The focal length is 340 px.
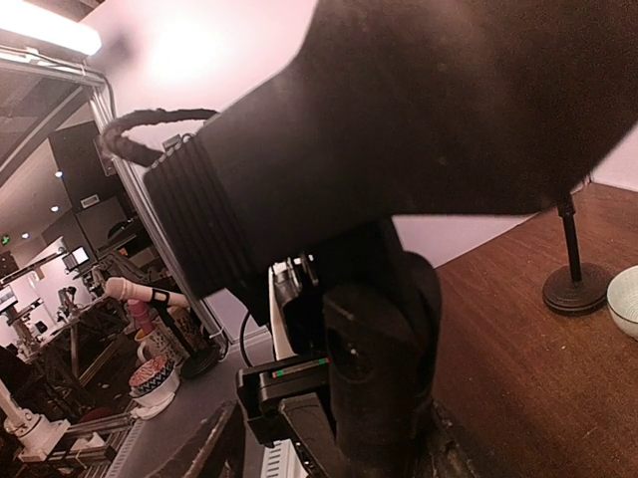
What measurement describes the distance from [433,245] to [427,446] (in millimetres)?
679

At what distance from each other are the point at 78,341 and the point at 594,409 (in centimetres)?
417.8

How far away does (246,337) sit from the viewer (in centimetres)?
77.6

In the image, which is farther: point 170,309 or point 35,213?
point 35,213

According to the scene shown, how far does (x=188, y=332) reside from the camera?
778mm

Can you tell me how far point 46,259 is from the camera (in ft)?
9.756

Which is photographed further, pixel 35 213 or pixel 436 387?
pixel 35 213

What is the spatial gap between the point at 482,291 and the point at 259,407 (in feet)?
1.578

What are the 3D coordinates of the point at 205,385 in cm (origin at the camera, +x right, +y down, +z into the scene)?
(-25.2, 31.9, 64.7)

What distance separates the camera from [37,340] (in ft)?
7.731

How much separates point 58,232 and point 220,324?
13.244ft

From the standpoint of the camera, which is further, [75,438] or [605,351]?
[75,438]

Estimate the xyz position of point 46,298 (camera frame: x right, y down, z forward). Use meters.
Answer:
(-3.031, 0.673, 2.791)

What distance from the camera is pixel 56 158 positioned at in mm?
629

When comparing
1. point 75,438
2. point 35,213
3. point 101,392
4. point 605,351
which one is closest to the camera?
point 605,351

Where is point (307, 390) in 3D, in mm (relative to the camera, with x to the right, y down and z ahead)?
(-8, 72, 148)

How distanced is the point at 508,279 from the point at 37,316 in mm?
3986

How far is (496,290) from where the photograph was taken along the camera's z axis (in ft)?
1.674

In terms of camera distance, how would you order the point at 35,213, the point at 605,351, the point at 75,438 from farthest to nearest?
the point at 35,213
the point at 75,438
the point at 605,351

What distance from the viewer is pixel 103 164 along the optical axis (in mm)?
750

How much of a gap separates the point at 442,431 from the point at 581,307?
16.42 inches

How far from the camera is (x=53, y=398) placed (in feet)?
6.816

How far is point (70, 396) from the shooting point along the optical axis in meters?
2.344
